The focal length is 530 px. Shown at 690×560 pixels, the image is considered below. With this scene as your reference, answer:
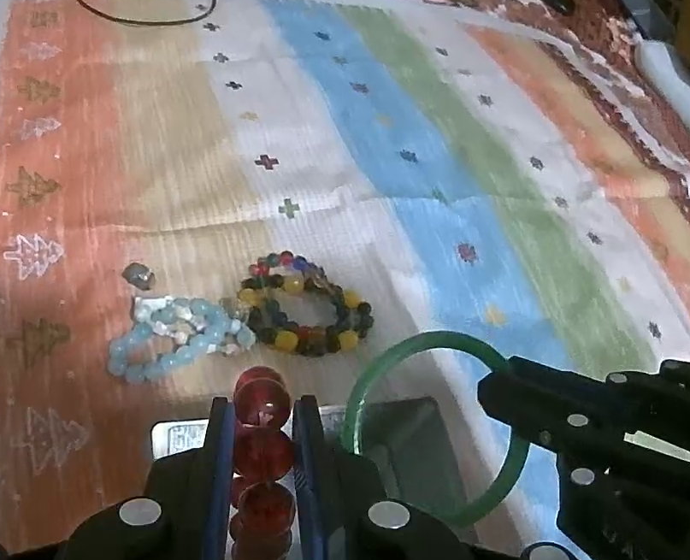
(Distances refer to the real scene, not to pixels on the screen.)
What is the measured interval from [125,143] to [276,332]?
0.206m

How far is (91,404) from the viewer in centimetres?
25.7

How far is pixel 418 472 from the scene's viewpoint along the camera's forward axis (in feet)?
0.861

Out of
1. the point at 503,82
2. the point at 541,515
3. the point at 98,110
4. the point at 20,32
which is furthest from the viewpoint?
the point at 503,82

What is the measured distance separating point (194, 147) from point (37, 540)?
1.048 feet

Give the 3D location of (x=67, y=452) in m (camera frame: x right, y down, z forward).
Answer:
(-0.141, 0.090, 0.234)

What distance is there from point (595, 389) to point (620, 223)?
18.37 inches

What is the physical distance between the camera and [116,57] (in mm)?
456

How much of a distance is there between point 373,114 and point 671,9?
1.068 m

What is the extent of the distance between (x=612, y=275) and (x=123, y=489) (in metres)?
0.475

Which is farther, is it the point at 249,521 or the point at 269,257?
the point at 269,257

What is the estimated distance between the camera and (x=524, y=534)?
0.291 m

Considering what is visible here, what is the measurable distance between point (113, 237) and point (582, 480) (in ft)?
1.040

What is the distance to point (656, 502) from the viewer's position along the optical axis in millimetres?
110

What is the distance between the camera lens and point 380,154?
476 millimetres

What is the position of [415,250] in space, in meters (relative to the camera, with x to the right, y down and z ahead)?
(0.055, -0.023, 0.408)

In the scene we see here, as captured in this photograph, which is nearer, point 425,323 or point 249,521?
point 249,521

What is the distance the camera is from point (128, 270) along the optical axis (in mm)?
322

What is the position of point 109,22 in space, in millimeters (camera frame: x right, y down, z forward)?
(-250, -289, 490)

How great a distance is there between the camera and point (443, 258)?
41.7cm

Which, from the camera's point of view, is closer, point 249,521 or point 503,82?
point 249,521

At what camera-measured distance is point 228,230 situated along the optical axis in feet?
1.210

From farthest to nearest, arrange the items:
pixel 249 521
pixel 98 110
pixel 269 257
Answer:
pixel 98 110 → pixel 269 257 → pixel 249 521
